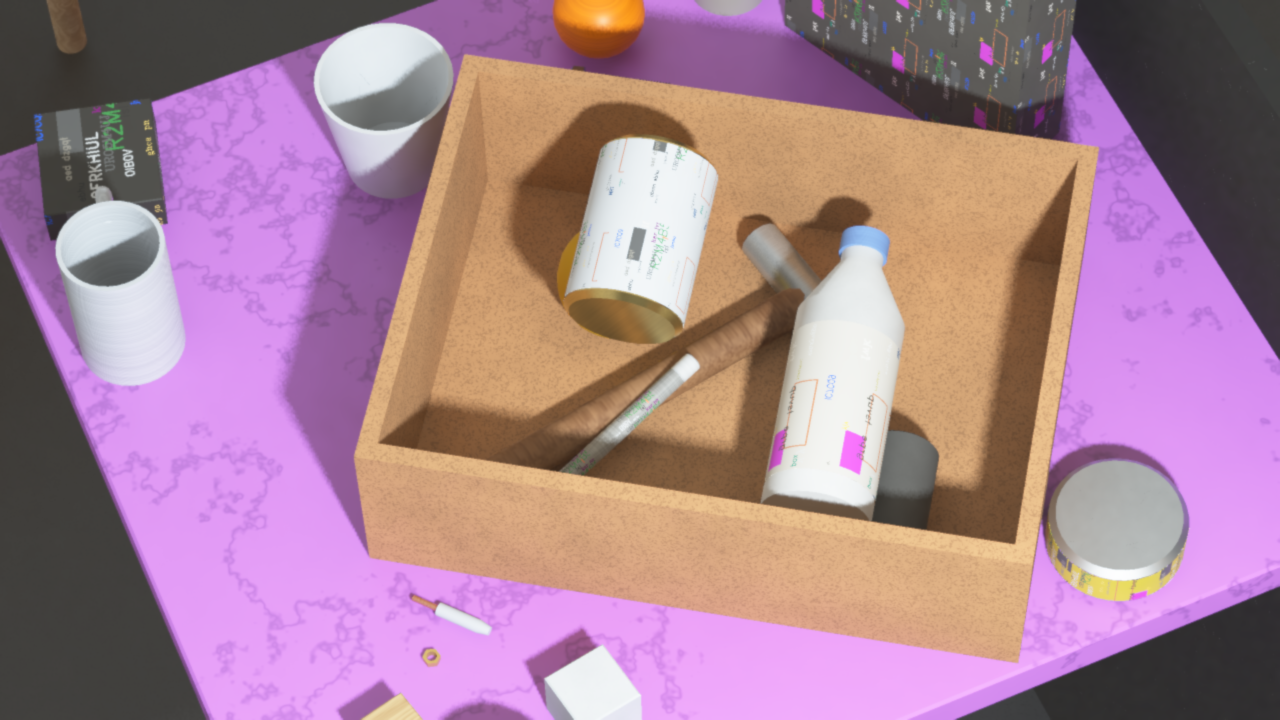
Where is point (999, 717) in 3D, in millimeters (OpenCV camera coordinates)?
(300, 299, 3166)

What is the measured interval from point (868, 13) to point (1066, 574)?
40.2 centimetres

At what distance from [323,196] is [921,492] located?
0.46 m

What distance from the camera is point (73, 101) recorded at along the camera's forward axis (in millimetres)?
3529

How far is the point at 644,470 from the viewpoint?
2.35m

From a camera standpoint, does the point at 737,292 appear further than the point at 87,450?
No

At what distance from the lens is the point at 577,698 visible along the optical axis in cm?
222.0

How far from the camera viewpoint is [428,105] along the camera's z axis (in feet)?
8.10

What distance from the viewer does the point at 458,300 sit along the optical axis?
2.42 meters

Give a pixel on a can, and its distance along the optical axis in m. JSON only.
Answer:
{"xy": [1117, 529], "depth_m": 2.282}

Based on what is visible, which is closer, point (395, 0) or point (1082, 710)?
point (1082, 710)

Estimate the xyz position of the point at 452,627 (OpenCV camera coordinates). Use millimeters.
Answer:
(-113, 162, 2294)

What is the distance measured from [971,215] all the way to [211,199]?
19.44 inches

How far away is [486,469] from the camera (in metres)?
2.21

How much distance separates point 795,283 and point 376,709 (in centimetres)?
39.3

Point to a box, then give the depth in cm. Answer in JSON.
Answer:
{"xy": [99, 159], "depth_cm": 245.1}

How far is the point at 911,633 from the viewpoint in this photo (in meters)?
2.27

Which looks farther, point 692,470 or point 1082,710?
point 1082,710

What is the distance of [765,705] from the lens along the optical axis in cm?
226.1
